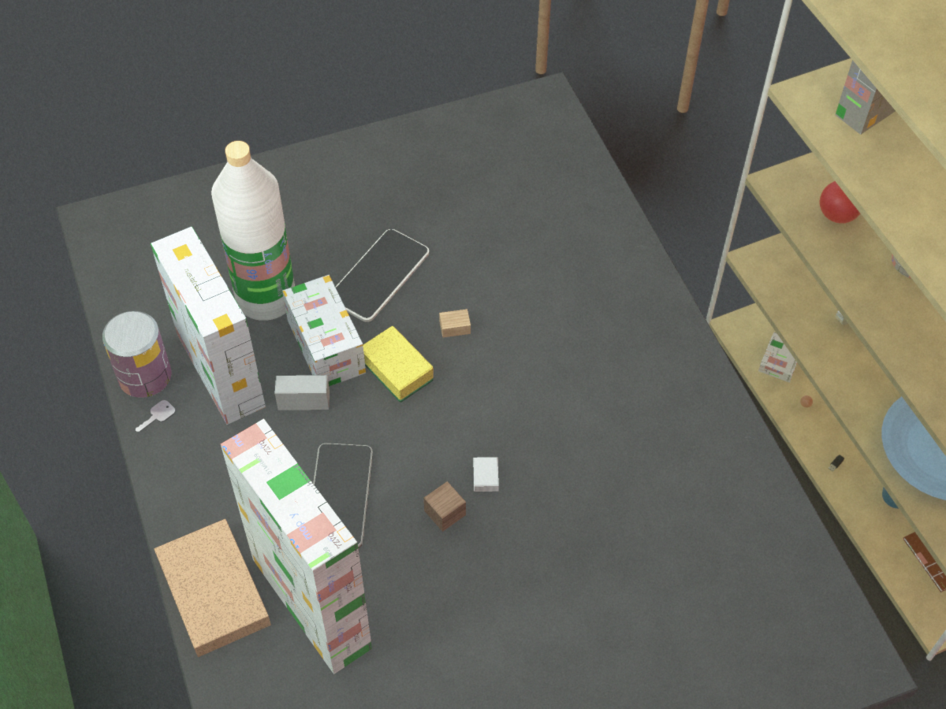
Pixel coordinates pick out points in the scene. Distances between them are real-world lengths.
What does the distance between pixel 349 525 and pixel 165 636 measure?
1.068m

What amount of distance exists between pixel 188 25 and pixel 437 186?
1.800m

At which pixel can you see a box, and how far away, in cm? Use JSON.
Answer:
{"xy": [299, 545], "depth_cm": 147.8}

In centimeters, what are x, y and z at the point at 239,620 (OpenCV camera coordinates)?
(-28.7, 32.7, 171.3)

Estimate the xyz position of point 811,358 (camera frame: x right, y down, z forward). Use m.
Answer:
(0.677, 0.009, 2.790)

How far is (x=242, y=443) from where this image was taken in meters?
1.548

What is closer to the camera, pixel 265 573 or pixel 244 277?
pixel 265 573

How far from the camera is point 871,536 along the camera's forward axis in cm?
284.1

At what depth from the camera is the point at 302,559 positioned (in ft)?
4.862

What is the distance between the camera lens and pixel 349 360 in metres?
1.911

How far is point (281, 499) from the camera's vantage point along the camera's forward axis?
59.40 inches

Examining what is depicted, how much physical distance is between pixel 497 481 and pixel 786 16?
3.471 ft

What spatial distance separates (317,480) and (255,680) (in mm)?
279

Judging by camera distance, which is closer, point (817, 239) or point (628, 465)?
point (628, 465)

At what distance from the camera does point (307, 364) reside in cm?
195.9

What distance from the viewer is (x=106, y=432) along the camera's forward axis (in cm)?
298.6

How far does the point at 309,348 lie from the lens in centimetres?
188.8

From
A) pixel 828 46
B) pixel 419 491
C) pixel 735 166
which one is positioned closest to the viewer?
pixel 419 491
